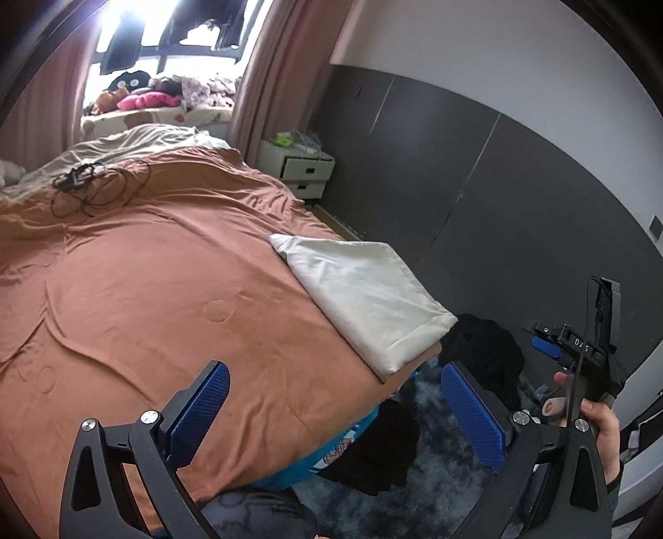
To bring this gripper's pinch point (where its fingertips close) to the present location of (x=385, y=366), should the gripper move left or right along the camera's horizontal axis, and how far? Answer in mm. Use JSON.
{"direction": "right", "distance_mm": 98}

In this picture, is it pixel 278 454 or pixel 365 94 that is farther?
pixel 365 94

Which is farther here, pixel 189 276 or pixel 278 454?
pixel 189 276

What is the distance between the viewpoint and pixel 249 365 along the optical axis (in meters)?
0.400

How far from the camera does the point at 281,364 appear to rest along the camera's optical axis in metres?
0.422

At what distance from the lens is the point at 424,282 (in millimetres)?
1467

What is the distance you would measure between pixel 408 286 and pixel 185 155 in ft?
2.971

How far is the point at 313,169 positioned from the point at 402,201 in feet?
2.080

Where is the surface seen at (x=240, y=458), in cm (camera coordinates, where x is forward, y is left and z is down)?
(28.5, 12.9, 24.0)

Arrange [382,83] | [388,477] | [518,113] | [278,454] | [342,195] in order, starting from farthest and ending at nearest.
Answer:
[342,195] → [382,83] → [518,113] → [388,477] → [278,454]

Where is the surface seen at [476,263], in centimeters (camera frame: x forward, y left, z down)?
(120.3, -77.4, -13.6)

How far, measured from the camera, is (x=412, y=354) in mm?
478

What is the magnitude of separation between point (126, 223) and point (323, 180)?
55.89 inches

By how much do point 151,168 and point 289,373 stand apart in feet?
2.646

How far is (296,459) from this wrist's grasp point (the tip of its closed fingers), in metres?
0.315

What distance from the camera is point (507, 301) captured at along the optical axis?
1.117 m

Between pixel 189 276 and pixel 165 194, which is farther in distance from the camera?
pixel 165 194

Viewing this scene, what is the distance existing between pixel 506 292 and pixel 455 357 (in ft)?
1.527

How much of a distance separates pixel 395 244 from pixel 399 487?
132.5 centimetres

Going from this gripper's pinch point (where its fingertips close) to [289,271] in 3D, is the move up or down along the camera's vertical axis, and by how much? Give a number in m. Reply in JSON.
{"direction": "up", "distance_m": 0.075}

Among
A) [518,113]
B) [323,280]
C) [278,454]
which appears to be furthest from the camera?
[518,113]

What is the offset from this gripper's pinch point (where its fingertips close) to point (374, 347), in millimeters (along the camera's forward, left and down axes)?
(333, -80, 75)

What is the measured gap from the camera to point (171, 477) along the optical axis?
45 millimetres

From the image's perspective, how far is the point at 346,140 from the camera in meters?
1.570

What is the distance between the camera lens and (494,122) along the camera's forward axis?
89.5 cm

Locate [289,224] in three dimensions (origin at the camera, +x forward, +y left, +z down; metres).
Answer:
(0.762, 0.133, -0.198)

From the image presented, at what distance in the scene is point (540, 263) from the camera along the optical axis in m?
0.945
